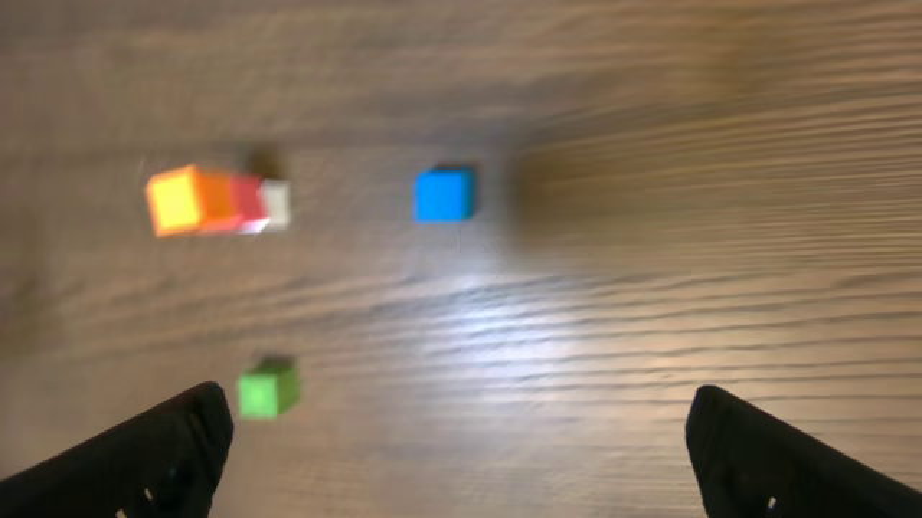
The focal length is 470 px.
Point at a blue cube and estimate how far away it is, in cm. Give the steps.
Position in the image: (442, 194)
Opposite edges: (412, 194), (476, 194)
Size in pixels = 476 - 412 = 64 px
Real size: about 3.5 cm
Depth = focal length * real size / size in pixels = 470 * 3.5 / 64 = 25.7 cm
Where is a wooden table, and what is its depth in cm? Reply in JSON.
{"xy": [749, 259], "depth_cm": 24.7}
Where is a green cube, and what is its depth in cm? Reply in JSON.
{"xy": [267, 389], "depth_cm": 28.7}
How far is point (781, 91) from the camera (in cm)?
23.6
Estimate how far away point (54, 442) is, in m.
0.363
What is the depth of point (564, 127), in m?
0.259
